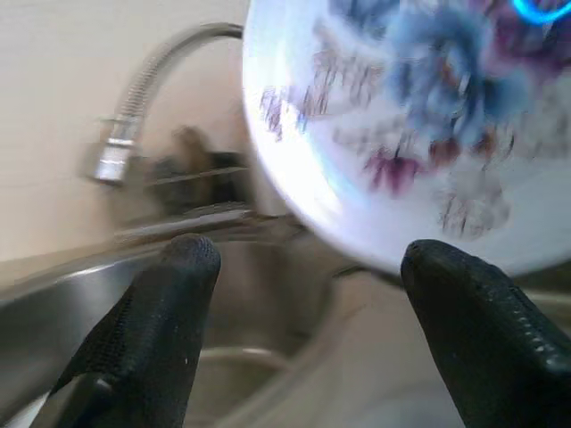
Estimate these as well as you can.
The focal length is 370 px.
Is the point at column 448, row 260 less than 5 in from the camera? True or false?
True.
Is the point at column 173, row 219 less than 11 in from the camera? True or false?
False.
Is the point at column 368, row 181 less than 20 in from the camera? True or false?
True.
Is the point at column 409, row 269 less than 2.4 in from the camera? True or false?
False.
